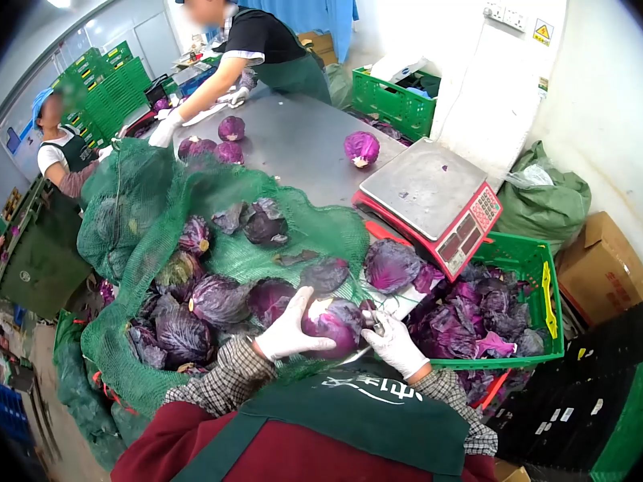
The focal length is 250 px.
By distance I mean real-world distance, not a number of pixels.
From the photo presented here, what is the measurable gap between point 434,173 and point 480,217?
0.542ft

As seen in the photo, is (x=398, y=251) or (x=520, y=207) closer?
(x=398, y=251)

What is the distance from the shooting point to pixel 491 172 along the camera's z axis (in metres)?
1.001

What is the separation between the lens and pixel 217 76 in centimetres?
63.1

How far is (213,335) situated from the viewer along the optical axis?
48.2 cm

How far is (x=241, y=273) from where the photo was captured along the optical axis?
1.943ft

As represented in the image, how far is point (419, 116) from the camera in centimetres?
114.8

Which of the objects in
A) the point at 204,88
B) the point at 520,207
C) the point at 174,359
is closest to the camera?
the point at 174,359

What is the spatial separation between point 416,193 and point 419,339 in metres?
0.407

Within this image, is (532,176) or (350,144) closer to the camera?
(350,144)

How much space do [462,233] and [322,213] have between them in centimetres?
33.3

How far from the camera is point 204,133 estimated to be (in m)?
1.076

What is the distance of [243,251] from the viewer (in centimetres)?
62.6

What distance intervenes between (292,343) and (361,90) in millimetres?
1511

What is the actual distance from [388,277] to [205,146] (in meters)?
0.745

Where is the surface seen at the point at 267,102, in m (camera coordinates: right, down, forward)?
(-0.272, -0.688, 1.065)

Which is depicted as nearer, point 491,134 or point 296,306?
point 296,306

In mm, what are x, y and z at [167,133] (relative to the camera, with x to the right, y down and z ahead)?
(-519, -359, 648)

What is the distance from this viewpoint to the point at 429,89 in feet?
4.118

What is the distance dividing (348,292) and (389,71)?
4.518 feet

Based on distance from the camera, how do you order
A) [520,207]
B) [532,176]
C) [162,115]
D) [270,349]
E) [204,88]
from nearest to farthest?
[270,349] < [204,88] < [532,176] < [520,207] < [162,115]

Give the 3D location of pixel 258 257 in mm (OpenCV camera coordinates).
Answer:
(-160, 42, 611)

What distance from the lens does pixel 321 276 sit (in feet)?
1.813
